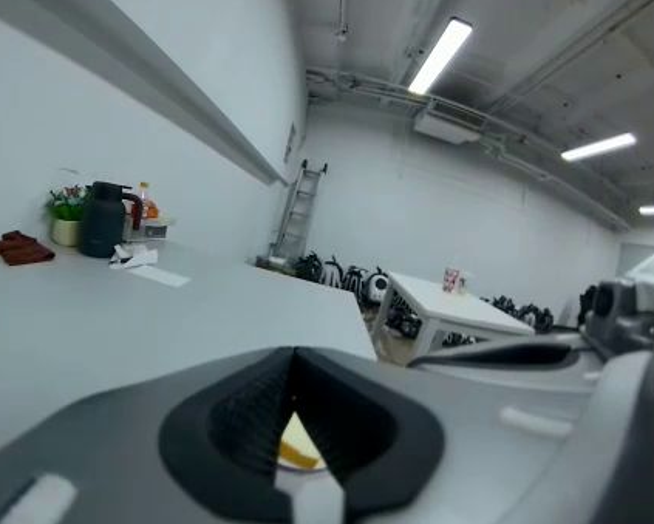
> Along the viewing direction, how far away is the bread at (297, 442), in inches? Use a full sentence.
The bread at (297, 442) appears at a camera distance of 9.0 inches.
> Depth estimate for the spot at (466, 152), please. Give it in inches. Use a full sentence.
The camera is separated from the spot at (466, 152) by 142.5 inches.
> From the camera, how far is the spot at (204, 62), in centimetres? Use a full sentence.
The spot at (204, 62) lies at roughly 70.9 centimetres from the camera.
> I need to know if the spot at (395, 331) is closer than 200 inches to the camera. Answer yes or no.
yes
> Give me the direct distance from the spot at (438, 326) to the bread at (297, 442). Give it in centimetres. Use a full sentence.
Measured in 3D, the distance from the spot at (438, 326) to the bread at (297, 442) is 85.9 centimetres.
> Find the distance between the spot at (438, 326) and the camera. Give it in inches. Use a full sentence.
In camera coordinates, the spot at (438, 326) has a depth of 36.8 inches.
